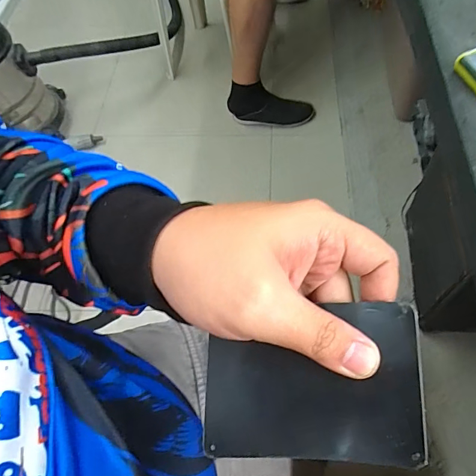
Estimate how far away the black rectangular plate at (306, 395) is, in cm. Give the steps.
Endpoints: (205, 386), (422, 384)
Real size ~ 10.0 cm
Apparent size = sqrt((422 - 205)**2 + (386 - 384)**2) = 217 px
Focal length ~ 380 px
Depth = focal length * real size / apparent size = 380 * 10.0 / 217 = 17.5 cm
